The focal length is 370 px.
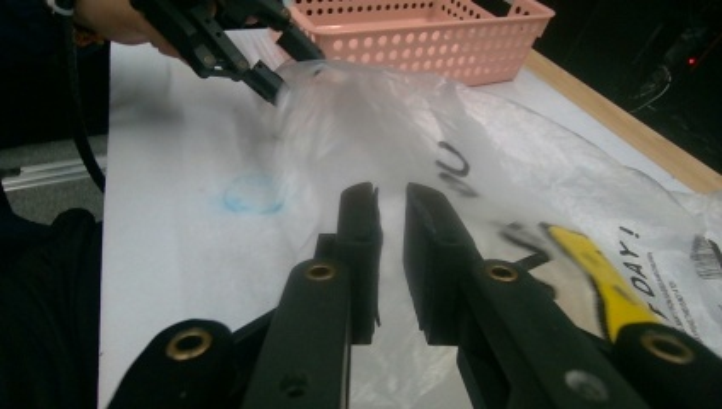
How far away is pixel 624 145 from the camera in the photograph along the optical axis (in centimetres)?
39.2

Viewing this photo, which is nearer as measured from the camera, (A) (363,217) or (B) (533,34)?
(A) (363,217)

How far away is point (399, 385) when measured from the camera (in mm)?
204

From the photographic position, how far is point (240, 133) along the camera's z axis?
13.32 inches

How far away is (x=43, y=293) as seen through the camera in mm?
304

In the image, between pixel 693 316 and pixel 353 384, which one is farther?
pixel 693 316

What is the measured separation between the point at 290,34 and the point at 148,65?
19.7cm

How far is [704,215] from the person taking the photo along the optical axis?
11.13 inches

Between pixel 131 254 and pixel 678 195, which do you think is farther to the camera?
pixel 678 195

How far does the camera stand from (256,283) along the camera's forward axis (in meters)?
0.237

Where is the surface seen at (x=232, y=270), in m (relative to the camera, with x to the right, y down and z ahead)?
(-0.084, 0.043, 0.242)

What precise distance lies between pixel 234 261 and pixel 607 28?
1488 mm

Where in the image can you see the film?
(477, 144)

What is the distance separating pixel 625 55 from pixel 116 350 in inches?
66.65

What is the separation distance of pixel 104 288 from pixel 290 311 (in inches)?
8.68

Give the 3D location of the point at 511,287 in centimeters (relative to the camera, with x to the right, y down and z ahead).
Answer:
(2.7, 1.5, 6.6)

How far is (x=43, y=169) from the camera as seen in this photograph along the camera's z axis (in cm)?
113.4

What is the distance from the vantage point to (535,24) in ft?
1.334
